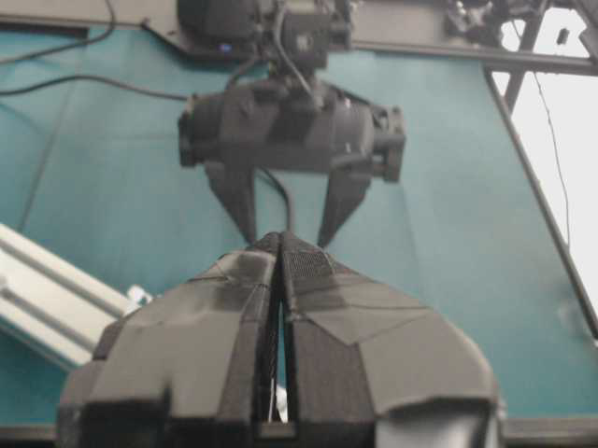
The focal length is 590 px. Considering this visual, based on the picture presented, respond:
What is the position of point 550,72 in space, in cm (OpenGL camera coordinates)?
(32.9, 17.4, -74.9)

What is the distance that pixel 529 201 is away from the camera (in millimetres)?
578

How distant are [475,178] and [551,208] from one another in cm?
7.7

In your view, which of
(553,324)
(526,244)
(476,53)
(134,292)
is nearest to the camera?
(134,292)

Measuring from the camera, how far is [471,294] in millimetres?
493

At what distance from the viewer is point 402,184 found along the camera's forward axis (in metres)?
0.571

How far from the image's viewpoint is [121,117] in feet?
1.924

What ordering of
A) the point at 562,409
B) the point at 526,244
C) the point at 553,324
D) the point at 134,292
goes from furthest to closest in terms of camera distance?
the point at 526,244
the point at 553,324
the point at 562,409
the point at 134,292

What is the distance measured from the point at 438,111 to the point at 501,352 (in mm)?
294

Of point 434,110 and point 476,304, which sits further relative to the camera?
point 434,110

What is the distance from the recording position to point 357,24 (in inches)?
29.92

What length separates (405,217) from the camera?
54.2 cm

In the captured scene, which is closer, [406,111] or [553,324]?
[553,324]

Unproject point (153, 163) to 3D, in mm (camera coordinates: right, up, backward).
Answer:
(-126, 43, -550)

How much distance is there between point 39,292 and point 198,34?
36.6 cm

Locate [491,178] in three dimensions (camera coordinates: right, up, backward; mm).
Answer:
(200, 31, -592)

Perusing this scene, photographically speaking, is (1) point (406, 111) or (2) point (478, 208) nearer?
(2) point (478, 208)

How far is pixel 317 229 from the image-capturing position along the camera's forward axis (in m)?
0.522

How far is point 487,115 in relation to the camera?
0.662 m

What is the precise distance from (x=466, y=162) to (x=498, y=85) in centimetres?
16.1

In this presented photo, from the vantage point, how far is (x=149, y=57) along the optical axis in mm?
654

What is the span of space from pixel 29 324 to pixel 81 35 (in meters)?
0.392

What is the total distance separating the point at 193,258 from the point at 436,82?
0.373 meters
